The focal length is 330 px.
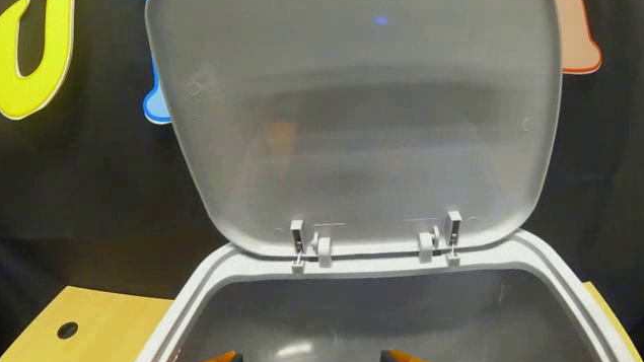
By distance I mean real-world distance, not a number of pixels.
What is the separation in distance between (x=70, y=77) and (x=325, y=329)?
49.7 cm

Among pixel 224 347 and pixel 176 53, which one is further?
pixel 224 347

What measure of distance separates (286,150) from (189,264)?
0.406 metres

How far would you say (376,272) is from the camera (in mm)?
174

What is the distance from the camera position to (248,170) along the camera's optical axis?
16.5 centimetres

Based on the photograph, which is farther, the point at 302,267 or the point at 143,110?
the point at 143,110

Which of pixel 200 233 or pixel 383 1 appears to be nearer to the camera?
pixel 383 1

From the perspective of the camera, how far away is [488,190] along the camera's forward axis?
0.500ft

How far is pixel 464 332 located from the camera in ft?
0.648

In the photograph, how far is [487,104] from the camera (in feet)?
0.434

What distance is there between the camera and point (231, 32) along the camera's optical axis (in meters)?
0.129

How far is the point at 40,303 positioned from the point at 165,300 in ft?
1.493

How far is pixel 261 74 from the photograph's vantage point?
0.139 m

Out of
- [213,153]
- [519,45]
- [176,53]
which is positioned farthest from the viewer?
[213,153]

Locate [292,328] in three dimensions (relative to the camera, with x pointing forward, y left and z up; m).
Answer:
(0.213, 0.021, -0.120)

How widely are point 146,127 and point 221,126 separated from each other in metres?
0.288

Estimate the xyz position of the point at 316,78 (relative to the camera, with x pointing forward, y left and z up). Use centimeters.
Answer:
(13.8, 0.2, 5.2)

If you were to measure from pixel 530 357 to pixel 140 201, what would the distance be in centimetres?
49.7

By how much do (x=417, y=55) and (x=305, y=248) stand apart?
0.130 metres

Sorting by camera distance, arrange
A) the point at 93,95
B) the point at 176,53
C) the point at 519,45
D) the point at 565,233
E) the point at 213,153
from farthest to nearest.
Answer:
the point at 565,233, the point at 93,95, the point at 213,153, the point at 176,53, the point at 519,45

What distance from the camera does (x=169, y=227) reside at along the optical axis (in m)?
0.442

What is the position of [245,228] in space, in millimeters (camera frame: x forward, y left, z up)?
(185, 45, -31)

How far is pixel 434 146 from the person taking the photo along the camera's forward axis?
147 millimetres
